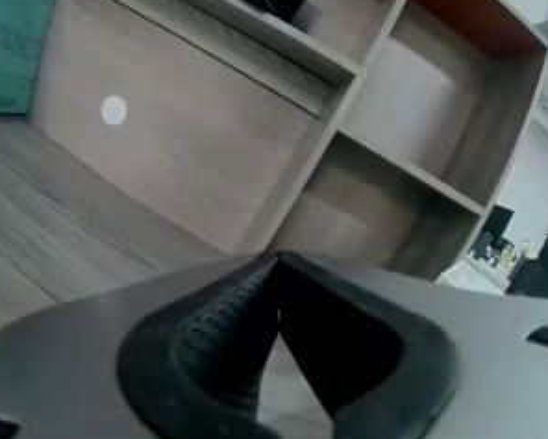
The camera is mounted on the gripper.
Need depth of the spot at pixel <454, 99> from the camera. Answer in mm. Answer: 408 mm
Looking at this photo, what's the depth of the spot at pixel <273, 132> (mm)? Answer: 420 mm
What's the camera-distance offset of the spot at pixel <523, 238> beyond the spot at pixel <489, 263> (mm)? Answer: 1032 mm
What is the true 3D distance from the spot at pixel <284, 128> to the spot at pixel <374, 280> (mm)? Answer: 362 mm
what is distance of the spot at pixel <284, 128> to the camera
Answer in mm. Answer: 418 mm
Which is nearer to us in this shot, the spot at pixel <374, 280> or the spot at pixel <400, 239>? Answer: the spot at pixel <374, 280>
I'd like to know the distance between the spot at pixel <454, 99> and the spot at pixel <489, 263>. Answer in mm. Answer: 2692 mm
